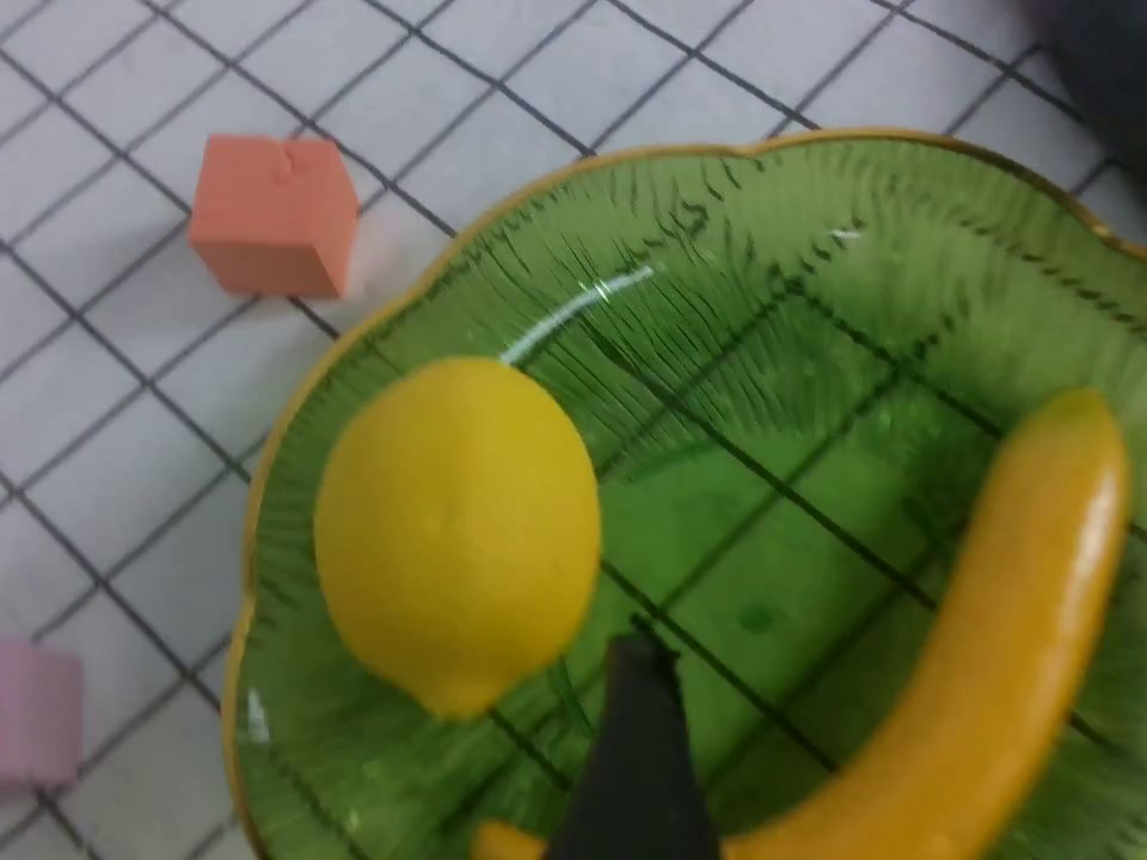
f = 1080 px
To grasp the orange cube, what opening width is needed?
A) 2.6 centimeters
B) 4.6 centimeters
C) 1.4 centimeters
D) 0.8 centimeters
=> B
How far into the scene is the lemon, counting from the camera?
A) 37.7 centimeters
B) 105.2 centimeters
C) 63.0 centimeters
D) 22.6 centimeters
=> D
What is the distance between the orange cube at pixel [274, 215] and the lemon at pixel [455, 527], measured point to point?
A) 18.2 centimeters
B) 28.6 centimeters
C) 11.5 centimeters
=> C
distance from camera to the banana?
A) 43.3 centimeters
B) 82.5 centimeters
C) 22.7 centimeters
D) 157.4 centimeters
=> C
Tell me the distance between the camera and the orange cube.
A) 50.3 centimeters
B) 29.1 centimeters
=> B
